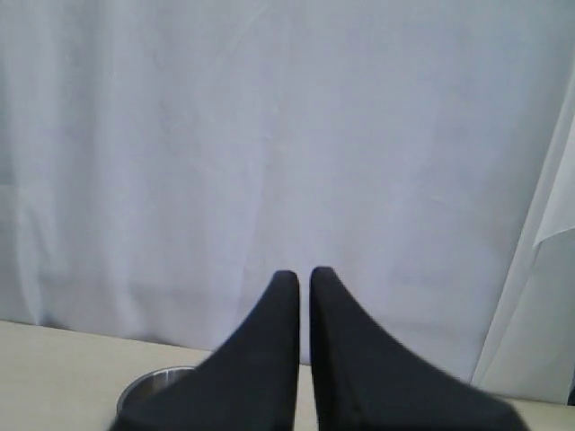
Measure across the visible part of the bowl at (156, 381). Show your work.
True size ≈ 12.3 cm
Opposite edges: (118, 400), (183, 366)
Apparent size = sqrt((183 - 118)^2 + (400 - 366)^2) = 73 px
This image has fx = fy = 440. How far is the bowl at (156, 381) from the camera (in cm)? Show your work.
Depth = focal length * true size / apparent size = 440 * 12.3 / 73 = 74.1 cm
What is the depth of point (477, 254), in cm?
80.0
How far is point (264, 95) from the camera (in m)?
0.770
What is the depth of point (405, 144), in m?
0.766
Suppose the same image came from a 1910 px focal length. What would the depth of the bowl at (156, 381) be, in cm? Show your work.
Depth = focal length * true size / apparent size = 1910 * 12.3 / 73 = 321.8 cm
